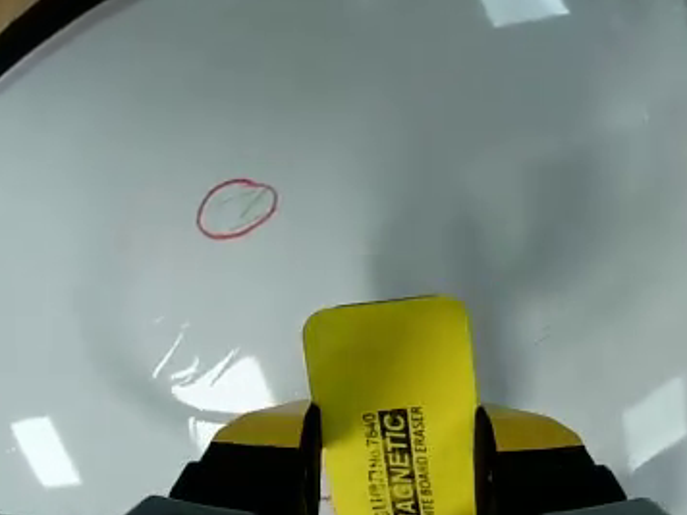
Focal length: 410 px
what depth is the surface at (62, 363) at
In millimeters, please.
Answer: 192 mm.
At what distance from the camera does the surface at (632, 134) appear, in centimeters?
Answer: 16.8 cm.
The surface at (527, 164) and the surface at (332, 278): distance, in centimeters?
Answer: 10.5 cm.
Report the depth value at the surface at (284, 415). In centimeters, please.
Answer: 9.8 cm.
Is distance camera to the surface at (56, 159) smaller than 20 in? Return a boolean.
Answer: True
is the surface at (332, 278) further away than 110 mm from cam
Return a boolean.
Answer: True
